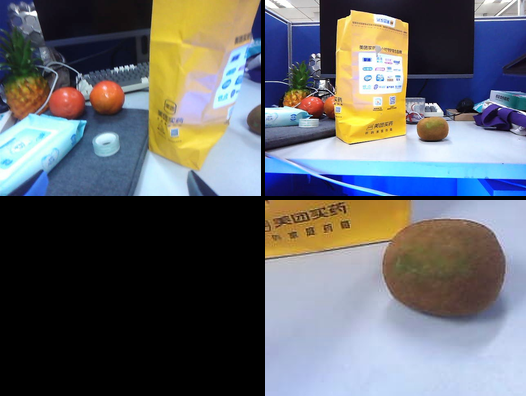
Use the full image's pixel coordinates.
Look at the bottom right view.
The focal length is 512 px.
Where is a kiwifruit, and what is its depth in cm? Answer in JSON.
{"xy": [446, 267], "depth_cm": 28.1}
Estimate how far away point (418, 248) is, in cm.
29.3
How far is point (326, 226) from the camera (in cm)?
37.9
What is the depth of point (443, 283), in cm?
28.2
